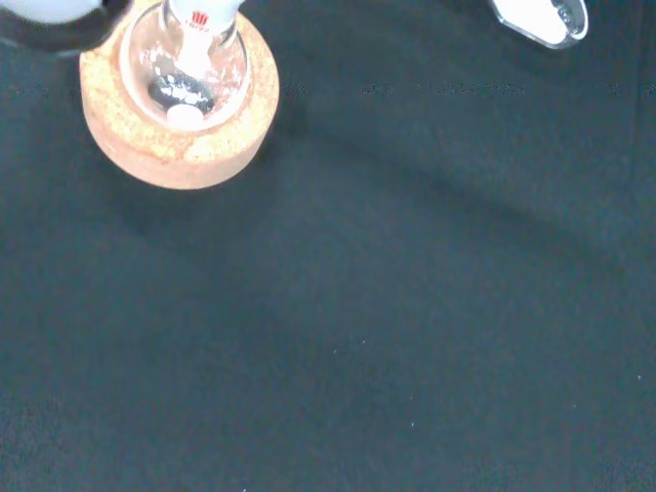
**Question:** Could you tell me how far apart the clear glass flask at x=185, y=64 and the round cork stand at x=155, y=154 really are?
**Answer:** About 0.036m.

